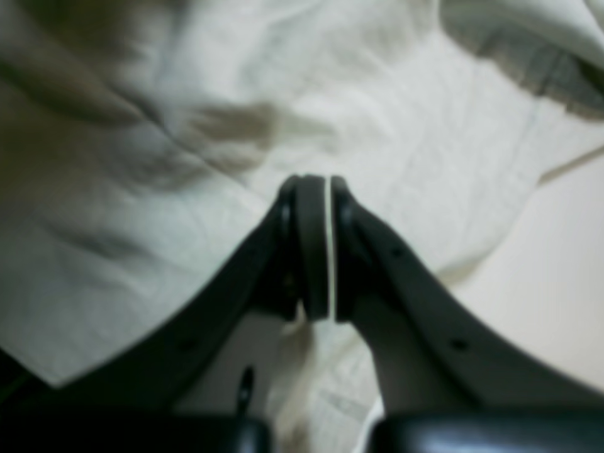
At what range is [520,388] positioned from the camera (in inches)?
1.81

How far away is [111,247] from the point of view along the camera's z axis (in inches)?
5.26

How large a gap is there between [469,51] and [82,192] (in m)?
0.187

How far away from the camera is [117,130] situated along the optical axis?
0.445ft

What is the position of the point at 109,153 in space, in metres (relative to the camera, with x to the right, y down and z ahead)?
(-0.072, -0.028, 0.135)

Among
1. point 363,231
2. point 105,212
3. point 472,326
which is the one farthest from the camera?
point 105,212

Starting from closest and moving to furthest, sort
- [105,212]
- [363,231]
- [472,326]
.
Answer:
[472,326] → [363,231] → [105,212]

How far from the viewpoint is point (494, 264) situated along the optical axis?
17.0 centimetres

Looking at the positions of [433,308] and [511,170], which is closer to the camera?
[433,308]

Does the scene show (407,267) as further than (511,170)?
No

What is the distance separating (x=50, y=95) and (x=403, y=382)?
0.153 meters

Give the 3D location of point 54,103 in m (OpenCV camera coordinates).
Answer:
(-0.092, -0.046, 0.134)

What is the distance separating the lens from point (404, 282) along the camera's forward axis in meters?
0.070

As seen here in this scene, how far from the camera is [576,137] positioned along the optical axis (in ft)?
0.582

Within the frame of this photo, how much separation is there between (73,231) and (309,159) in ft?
0.308

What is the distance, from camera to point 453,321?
61 millimetres

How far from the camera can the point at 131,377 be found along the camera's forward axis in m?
0.051

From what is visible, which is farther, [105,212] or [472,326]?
[105,212]

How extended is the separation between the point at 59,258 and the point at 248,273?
93 millimetres

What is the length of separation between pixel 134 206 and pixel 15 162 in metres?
0.045

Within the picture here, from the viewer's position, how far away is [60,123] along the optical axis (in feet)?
0.445

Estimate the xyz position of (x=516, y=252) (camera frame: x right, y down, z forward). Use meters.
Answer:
(0.112, 0.014, 0.173)

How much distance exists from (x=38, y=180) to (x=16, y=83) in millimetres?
36
